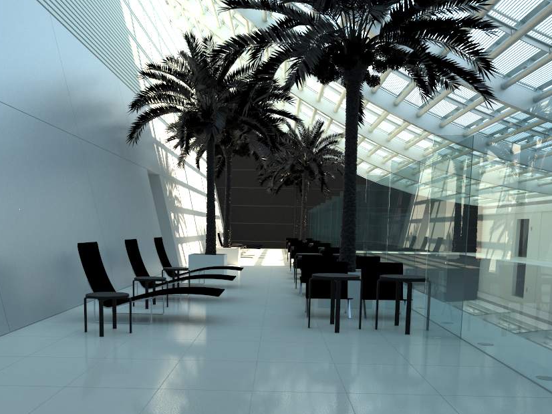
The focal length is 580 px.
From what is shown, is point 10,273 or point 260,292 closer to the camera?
point 10,273

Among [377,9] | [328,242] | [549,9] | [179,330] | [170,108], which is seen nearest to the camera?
[179,330]

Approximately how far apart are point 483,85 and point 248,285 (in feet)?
22.5

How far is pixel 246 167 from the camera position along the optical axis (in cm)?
4162

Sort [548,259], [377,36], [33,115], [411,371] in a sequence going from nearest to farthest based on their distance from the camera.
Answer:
[548,259] → [411,371] → [33,115] → [377,36]

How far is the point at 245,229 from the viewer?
4144 centimetres

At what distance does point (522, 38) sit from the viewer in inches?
545

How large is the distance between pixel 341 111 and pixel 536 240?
78.2 feet

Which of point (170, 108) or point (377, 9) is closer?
point (377, 9)

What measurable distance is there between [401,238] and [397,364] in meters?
4.72

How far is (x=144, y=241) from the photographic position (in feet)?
53.0

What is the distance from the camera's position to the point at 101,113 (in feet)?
48.6

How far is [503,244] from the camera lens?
254 inches

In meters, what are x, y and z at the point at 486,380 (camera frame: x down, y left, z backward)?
(1.66, -2.03, -5.41)

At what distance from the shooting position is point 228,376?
536 cm

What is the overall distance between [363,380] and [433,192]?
324 cm

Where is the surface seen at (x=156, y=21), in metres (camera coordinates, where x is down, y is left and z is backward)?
(-8.56, 5.62, -29.08)

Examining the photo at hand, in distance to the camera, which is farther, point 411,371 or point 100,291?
point 100,291

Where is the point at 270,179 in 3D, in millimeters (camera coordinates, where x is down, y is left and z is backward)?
(-1815, 355, -41584)

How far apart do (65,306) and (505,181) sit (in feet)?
22.6

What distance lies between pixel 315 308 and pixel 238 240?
31.2 m

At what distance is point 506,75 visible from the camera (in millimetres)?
16806

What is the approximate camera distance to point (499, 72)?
16.8m
